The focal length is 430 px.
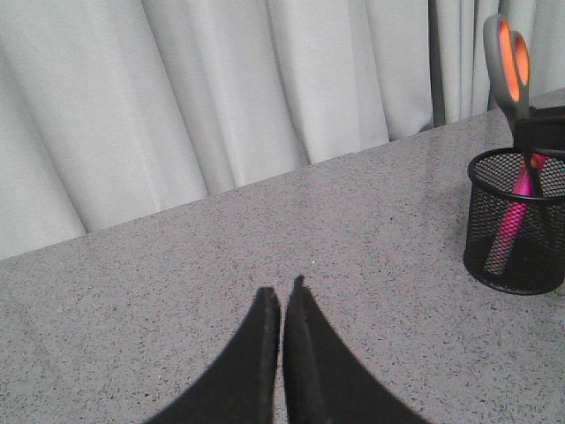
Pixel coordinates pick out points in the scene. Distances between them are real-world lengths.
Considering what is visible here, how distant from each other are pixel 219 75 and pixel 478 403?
41.2 centimetres

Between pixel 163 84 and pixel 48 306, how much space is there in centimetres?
26.4

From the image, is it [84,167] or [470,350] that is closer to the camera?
[470,350]

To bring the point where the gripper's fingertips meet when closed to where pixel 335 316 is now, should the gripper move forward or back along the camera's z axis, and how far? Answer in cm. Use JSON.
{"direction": "forward", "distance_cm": 26.0}

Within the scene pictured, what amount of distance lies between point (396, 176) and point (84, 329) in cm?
39.7

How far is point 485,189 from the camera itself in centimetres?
33.9

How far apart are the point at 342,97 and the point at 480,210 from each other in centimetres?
28.5

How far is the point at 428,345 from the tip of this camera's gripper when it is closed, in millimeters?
262

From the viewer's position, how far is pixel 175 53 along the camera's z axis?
0.519 metres

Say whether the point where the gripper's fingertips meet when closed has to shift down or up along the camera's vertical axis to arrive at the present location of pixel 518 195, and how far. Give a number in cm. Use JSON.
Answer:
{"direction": "up", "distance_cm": 3.2}

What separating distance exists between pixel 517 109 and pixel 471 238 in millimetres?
117

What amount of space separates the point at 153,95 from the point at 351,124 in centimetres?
27.2

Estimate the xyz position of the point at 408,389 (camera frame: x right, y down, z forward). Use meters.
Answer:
(0.088, 0.137, 0.309)

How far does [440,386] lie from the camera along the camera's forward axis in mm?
307

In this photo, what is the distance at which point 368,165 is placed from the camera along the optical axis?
60.0 cm

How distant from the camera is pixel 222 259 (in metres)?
0.466

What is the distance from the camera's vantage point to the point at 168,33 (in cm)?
50.6

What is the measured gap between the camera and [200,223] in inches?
20.97

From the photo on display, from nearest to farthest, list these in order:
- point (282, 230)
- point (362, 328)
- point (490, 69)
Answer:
point (490, 69) < point (362, 328) < point (282, 230)

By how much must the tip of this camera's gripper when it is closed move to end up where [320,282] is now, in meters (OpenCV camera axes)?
(0.037, 0.051, 0.299)

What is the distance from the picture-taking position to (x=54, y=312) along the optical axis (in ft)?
1.411

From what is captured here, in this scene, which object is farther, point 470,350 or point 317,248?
point 317,248

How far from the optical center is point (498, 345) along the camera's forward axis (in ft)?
1.078

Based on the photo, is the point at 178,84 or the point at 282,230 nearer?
the point at 282,230

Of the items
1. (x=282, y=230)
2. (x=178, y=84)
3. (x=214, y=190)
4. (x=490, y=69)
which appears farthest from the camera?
(x=214, y=190)

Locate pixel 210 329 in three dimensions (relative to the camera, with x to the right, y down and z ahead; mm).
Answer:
(-63, 118, 383)

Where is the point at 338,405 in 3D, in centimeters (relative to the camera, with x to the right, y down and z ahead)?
(0.8, 3.1, 6.4)
